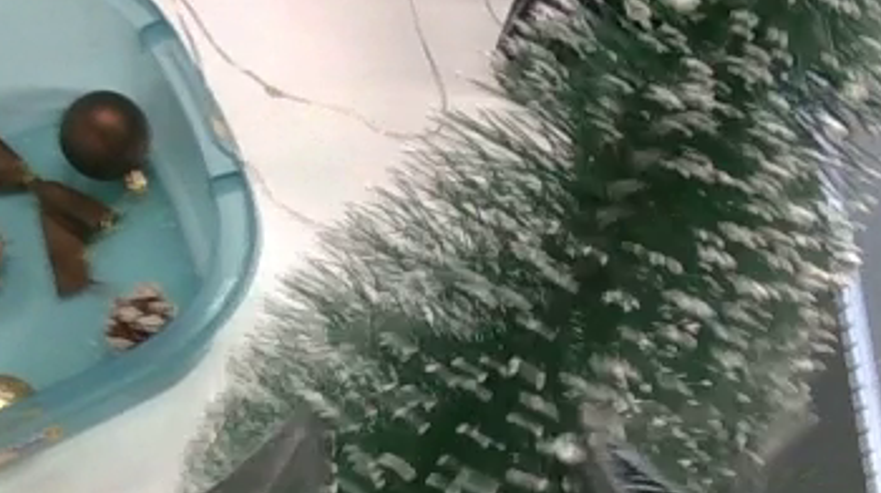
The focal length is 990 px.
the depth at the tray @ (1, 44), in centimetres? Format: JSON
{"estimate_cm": 52.3}

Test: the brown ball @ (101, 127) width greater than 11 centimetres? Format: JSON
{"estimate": false}

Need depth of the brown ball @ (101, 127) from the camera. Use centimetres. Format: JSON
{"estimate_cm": 50.7}

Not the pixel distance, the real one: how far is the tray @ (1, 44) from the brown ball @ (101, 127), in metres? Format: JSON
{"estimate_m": 0.078}

